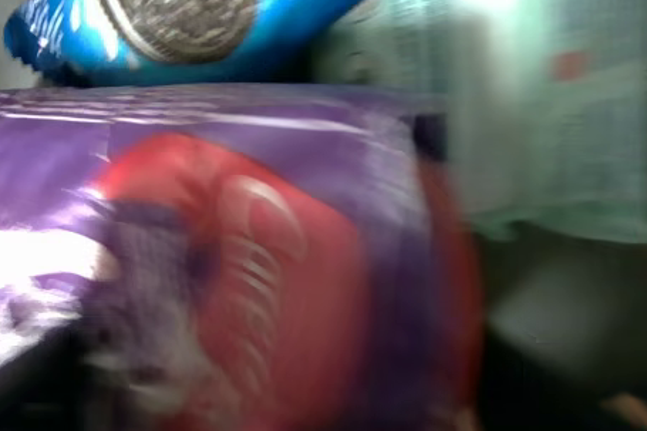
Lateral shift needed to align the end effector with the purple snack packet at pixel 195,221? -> About 1.0 cm left, I think.
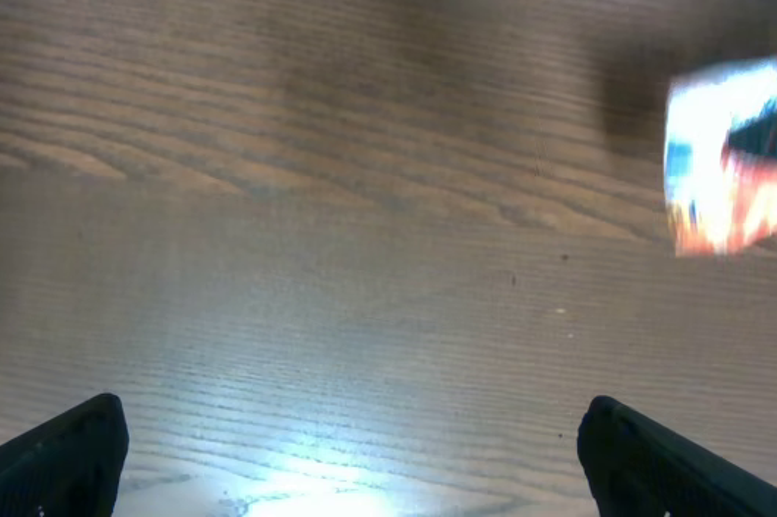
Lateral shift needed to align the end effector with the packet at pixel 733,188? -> About 19.1 cm right, I think.
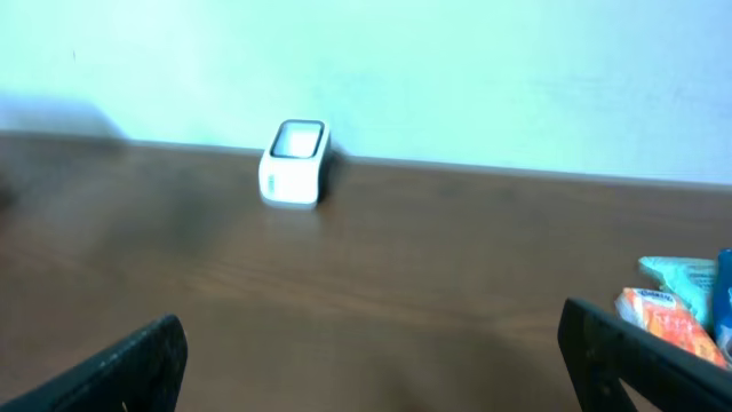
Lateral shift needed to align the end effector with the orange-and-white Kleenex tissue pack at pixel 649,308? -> About 26.8 cm right, I think.
